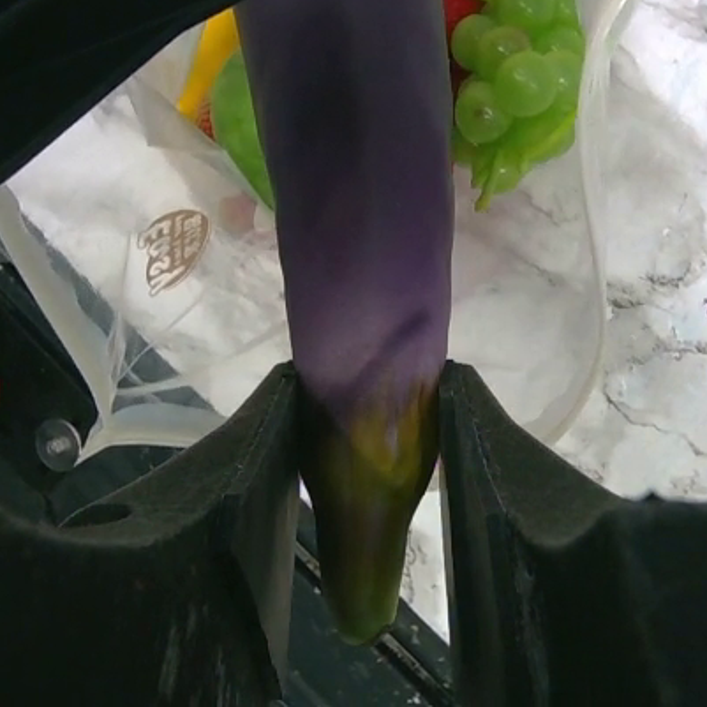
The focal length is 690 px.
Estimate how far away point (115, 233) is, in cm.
37.3
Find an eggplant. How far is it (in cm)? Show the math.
Location: (362, 178)
Endpoints: (280, 260), (451, 236)
Size in the image = sqrt((451 - 280)^2 + (260 - 236)^2) = 173 px
Real size ≈ 3.4 cm
Depth = focal length * real size / size in the image = 690 * 3.4 / 173 = 13.6 cm
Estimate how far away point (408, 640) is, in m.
0.35
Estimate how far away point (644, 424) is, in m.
0.31
